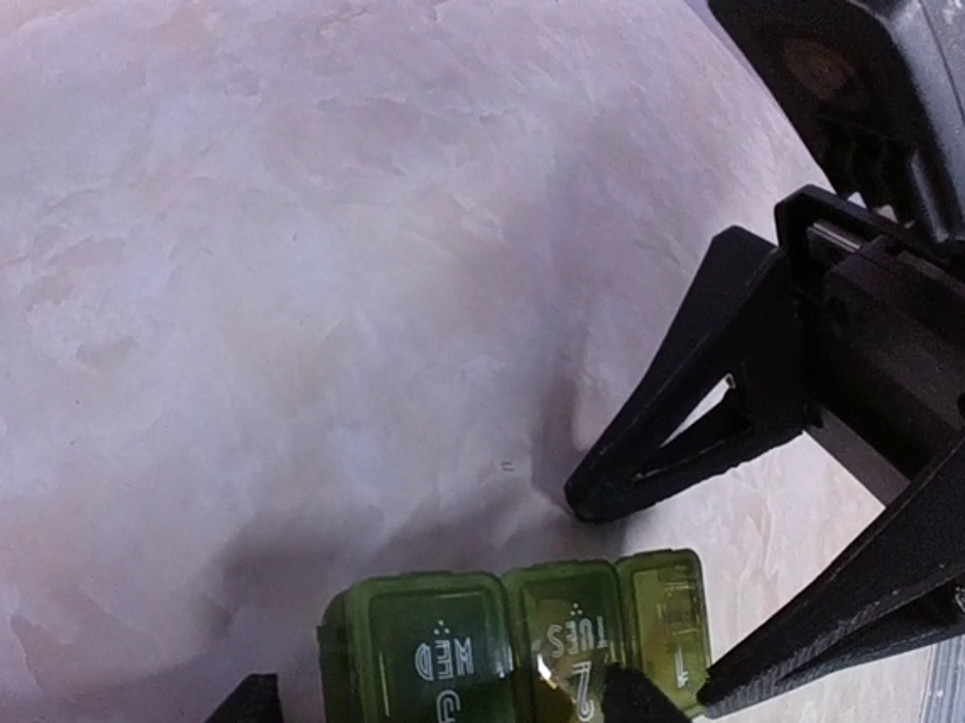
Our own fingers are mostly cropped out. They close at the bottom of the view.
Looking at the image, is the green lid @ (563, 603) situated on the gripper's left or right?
My answer: right.
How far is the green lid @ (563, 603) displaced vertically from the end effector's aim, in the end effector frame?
Moving 0.9 centimeters up aligns it.
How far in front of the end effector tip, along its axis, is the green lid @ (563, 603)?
I'd say 1.5 centimeters.
